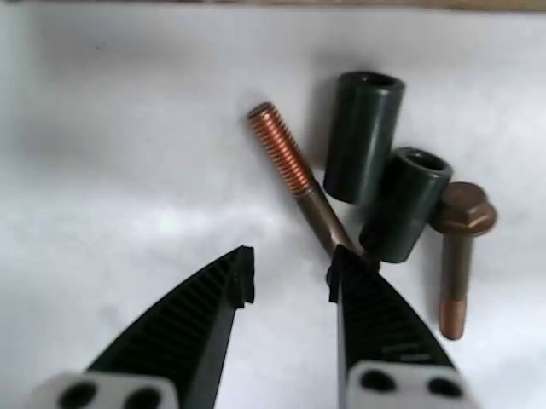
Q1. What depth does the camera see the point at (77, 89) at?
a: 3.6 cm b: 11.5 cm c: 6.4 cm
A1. b

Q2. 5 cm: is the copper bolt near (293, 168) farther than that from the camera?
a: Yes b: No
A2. a

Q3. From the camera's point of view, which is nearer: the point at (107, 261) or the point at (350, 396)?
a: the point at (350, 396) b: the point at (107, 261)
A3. a

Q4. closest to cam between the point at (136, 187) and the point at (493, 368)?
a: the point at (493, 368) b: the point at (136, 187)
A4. b

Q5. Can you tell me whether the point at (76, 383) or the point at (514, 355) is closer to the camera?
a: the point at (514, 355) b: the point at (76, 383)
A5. b

